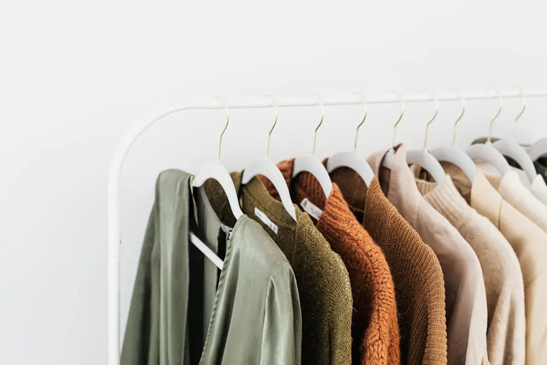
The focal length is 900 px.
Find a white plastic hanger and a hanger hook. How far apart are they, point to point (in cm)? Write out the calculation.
White plastic hanger: at (226, 187), depth ≈ 128.9 cm
Hanger hook: at (225, 124), depth ≈ 133.5 cm
Offset in the image plane ≈ 9.2 cm
Depth offset = 133.5 − 128.9 = 4.6 cm
Total distance = √(offset in the image plane² + depth offset²) = √(9.2² + 4.6²) = 10.3 cm
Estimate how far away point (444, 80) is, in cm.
172.8
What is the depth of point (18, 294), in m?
1.479
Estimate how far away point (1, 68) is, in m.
1.391
